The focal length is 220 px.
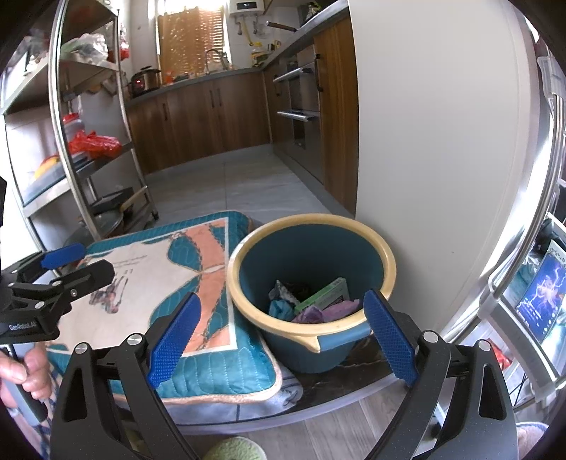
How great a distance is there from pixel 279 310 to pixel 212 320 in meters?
0.18

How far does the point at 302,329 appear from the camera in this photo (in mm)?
227

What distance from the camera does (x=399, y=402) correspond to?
30.0cm

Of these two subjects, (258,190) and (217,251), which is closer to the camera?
(217,251)

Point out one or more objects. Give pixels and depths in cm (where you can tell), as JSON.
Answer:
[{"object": "steel shelf rack", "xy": [68, 155]}, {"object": "green carton", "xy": [324, 294], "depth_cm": 41.8}, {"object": "white wall panel", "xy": [442, 141], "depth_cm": 19.2}, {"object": "blue scrap", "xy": [279, 309], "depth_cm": 42.3}, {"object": "teal bin", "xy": [311, 280], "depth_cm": 47.9}]

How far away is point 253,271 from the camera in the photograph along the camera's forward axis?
0.39 metres

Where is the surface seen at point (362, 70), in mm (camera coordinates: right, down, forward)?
(137, -286, 283)

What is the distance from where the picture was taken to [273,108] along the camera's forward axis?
1.39m

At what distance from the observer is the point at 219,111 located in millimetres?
1489

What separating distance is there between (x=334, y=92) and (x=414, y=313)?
644 millimetres

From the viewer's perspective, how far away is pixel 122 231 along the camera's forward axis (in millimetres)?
677

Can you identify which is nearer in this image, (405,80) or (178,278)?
(405,80)

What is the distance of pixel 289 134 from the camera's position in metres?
1.20

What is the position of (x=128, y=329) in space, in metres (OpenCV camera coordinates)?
(-0.253, 0.156, 0.263)

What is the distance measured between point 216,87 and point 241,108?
0.28m

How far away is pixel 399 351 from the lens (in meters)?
0.07

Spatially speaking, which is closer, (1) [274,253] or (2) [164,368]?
(2) [164,368]

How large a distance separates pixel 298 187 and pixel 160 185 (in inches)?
44.91
